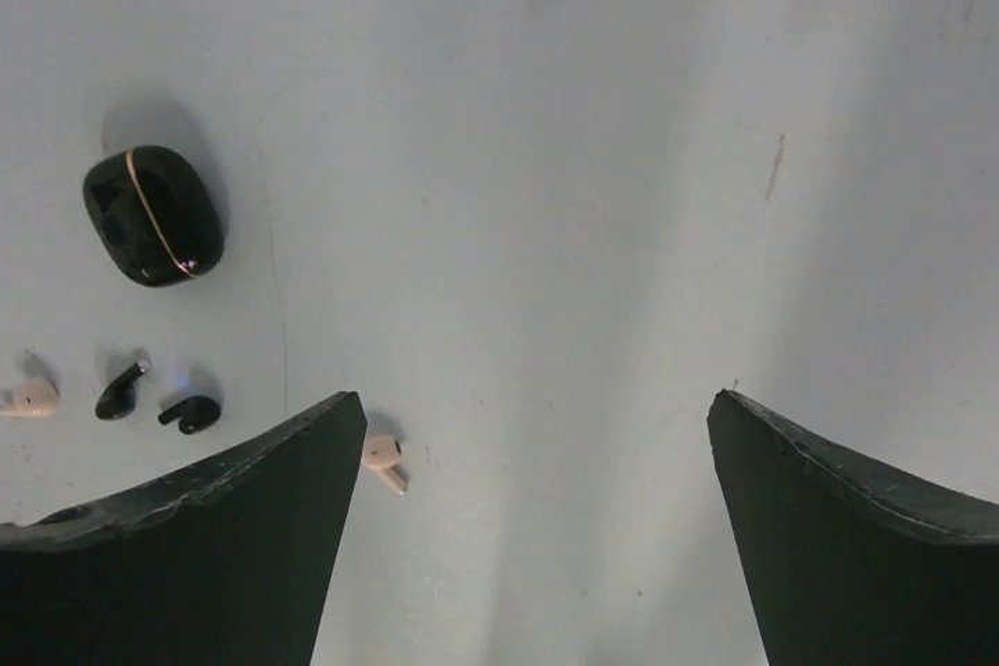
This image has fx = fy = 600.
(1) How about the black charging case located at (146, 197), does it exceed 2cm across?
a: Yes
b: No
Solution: a
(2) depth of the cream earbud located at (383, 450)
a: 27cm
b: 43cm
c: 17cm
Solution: a
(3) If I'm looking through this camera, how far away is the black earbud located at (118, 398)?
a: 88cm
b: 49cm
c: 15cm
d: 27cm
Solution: d
